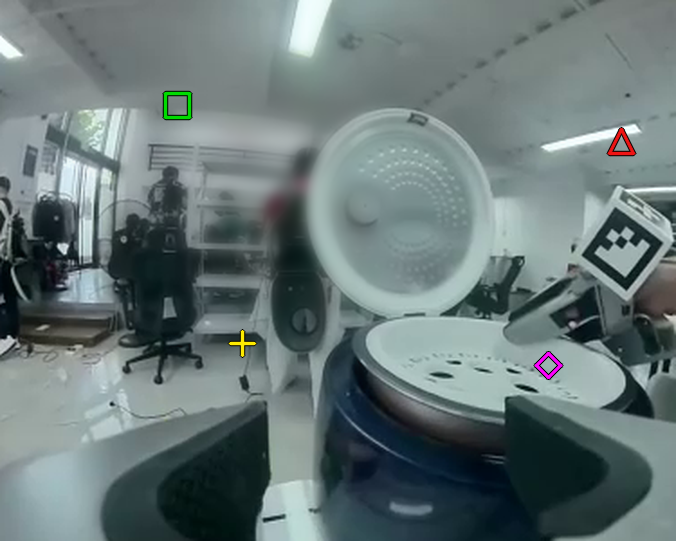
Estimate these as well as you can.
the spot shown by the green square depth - 283 cm
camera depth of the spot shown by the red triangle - 237 cm
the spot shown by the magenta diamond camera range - 22 cm
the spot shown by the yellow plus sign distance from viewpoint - 274 cm
